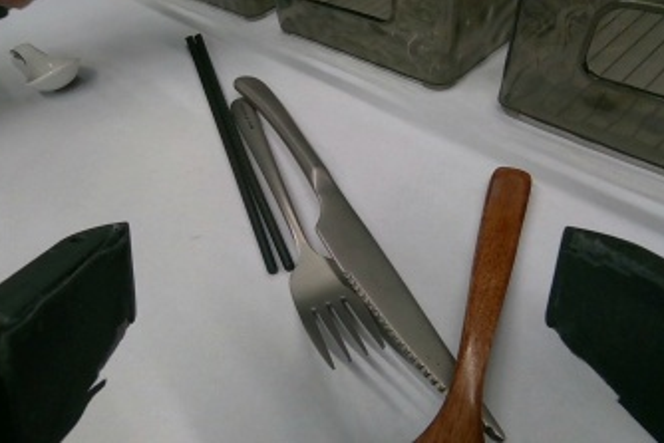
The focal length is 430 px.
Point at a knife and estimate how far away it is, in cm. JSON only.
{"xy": [356, 251], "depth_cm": 17.5}
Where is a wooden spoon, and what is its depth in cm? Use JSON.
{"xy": [501, 239], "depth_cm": 16.4}
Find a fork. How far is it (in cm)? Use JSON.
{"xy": [329, 304], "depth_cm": 16.3}
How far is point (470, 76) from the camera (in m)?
0.242
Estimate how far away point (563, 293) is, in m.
0.083
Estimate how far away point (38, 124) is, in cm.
30.5
